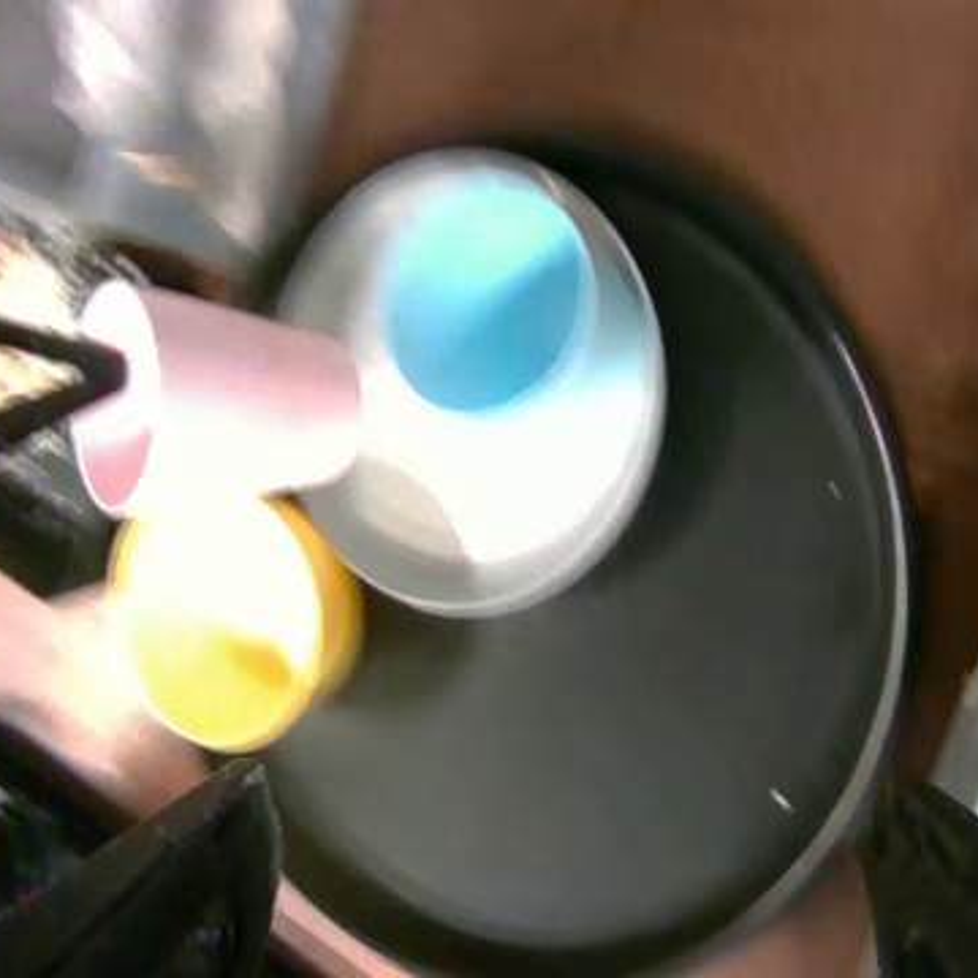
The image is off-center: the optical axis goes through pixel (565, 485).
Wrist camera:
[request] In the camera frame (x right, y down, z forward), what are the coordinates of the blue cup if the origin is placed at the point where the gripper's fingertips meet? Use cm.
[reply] [-2.7, -10.2, 20.1]
